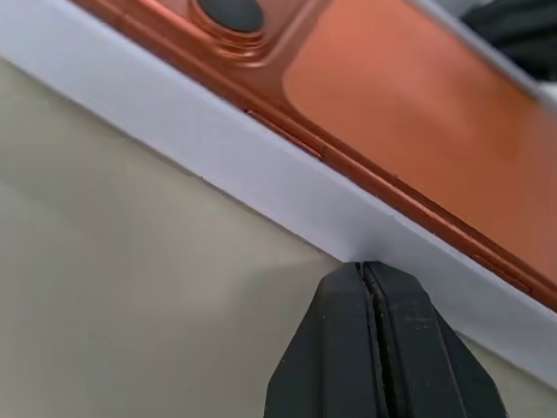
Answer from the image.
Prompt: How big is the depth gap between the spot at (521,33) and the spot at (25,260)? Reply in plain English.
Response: Approximately 0.067 meters.

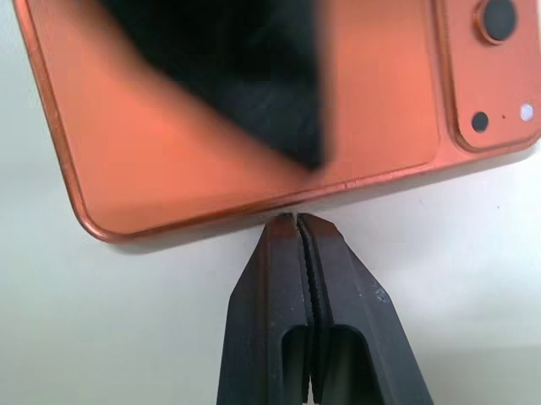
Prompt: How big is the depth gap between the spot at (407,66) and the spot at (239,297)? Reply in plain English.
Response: Approximately 0.028 meters.

